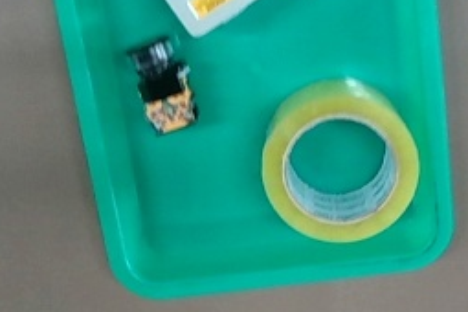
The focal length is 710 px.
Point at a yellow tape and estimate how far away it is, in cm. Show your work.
Location: (345, 217)
Opposite edges: (341, 79), (341, 241)
Size in the image = 241 - 79 = 162 px
Physical size ≈ 11.6 cm
Distance from the camera = focal length × physical size / size in the image = 710 × 11.6 / 162 = 50.8 cm
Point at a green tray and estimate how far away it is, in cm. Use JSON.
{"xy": [191, 222], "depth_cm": 56.5}
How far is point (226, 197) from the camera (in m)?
0.558
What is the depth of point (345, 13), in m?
0.519
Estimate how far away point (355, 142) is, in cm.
54.4
